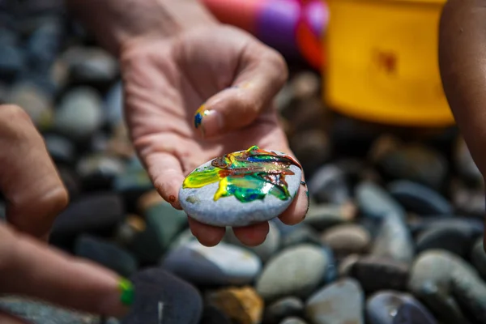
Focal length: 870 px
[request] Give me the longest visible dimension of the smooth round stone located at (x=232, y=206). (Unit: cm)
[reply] Roughly 5.5 cm
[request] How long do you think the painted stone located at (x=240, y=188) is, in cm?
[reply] Roughly 6.1 cm
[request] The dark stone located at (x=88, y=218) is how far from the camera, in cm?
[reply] Roughly 60.2 cm
